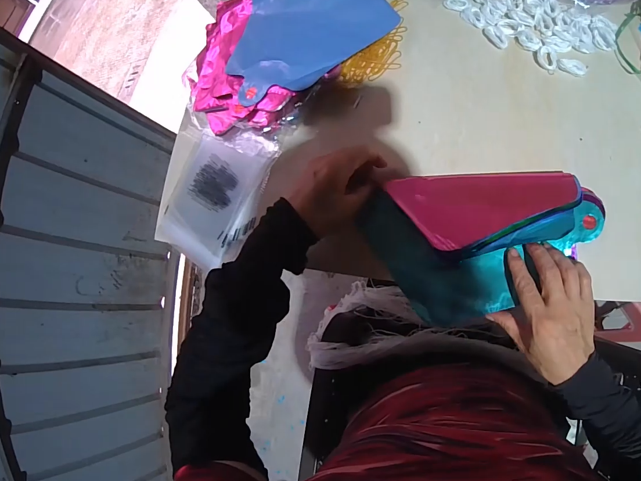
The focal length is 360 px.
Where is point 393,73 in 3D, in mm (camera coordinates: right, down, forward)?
(82, -204, 395)

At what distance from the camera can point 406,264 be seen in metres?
0.363

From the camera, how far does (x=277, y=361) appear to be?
1.362 metres

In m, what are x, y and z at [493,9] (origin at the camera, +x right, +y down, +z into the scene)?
(0.207, -0.300, 0.347)

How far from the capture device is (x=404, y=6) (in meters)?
0.401

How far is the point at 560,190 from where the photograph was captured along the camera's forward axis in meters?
0.293

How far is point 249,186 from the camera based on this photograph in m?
0.438

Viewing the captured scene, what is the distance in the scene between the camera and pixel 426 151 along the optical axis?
0.368 m

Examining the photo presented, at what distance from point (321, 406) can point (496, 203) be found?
40.6 centimetres

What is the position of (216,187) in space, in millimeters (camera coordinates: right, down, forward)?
(-142, -68, 461)

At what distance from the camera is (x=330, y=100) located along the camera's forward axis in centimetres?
41.8

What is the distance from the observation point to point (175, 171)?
1.627 feet

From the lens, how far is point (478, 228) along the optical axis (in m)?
0.313

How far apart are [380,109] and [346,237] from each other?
15.4 centimetres

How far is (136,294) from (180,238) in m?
0.986
